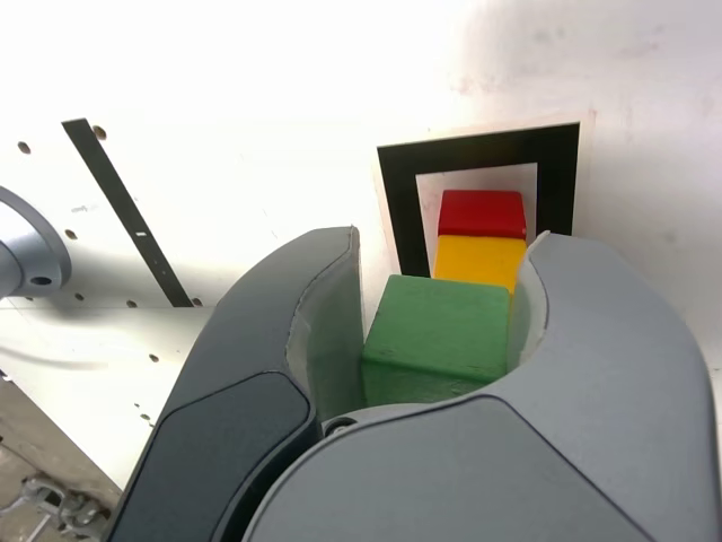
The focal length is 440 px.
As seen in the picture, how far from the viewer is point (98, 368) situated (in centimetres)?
43.5

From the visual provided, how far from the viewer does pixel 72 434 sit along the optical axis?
0.550m

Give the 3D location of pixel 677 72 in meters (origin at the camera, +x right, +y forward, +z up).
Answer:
(0.134, 0.183, 0.083)

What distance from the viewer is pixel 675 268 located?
0.236 meters

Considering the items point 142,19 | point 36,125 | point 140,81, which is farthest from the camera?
point 36,125

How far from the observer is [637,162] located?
0.207 meters

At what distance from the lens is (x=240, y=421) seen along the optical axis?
0.223 feet

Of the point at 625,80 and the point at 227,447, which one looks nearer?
the point at 227,447

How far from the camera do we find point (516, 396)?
62 mm

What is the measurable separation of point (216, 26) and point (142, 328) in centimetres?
26.2

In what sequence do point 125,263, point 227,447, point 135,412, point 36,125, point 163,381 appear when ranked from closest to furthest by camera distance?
point 227,447, point 36,125, point 125,263, point 163,381, point 135,412

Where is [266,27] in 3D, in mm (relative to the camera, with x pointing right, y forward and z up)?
(-43, 207, 115)

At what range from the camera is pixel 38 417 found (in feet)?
8.243

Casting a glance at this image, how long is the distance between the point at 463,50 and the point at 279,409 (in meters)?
0.184

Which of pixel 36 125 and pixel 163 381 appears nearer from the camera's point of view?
pixel 36 125

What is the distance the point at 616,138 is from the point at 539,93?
42 mm

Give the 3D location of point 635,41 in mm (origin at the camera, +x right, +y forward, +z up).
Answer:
(114, 179, 95)

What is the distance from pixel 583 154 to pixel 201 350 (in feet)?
0.662

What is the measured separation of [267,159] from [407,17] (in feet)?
0.344

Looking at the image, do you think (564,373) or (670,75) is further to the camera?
(670,75)

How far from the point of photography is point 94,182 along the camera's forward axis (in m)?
0.289

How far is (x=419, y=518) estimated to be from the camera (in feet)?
0.164

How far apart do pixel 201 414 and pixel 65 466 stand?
3.488 metres
